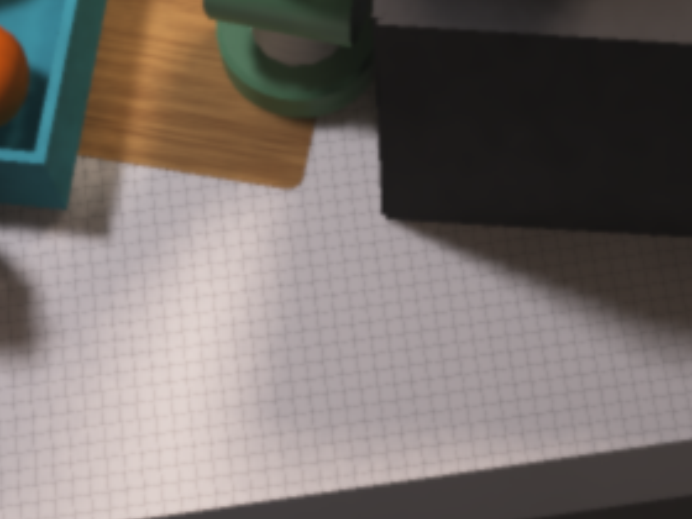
Question: How far into the scene is the surface at (x=92, y=40), counting from the camera (m)? Number only.
Answer: 1.155

Question: How far into the scene is the surface at (x=312, y=8), counting from the camera (m)? Number only.
Answer: 1.034

Question: How far into the scene is the surface at (x=334, y=58), counting from the camera (m)? Number only.
Answer: 1.125

Question: How far into the scene is the surface at (x=490, y=186), counting from the camera (m)? Number only.
Answer: 1.058

Question: How far into the scene is the surface at (x=305, y=75), counting from the camera (m)? Number only.
Answer: 1.121

Question: How far into the scene is the surface at (x=413, y=132), counting from the camera (m)? Number only.
Answer: 0.991

Question: Length of the straight line joining the surface at (x=490, y=186) and the surface at (x=312, y=8) (m)? Number only.
Answer: 0.152

